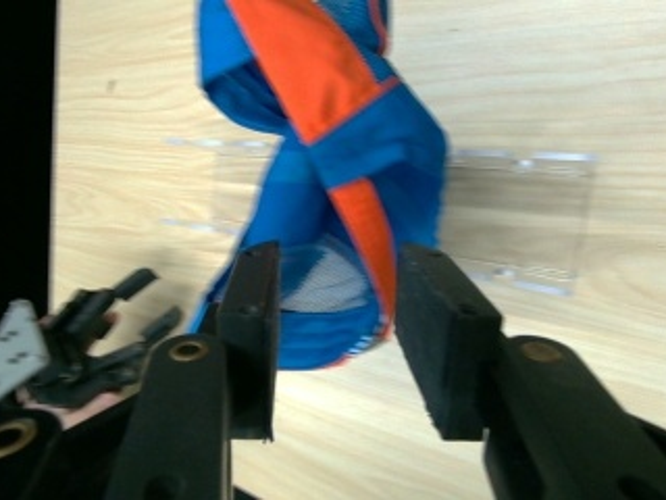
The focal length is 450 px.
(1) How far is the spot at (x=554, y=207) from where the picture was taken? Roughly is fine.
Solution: ~28 cm
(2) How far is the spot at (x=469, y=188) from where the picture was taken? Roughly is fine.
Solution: ~30 cm
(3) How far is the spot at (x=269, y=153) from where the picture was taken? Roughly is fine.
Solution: ~38 cm
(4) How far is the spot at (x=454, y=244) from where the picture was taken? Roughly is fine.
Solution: ~31 cm
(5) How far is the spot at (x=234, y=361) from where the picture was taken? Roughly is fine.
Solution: ~8 cm
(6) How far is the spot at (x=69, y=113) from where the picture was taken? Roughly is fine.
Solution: ~51 cm
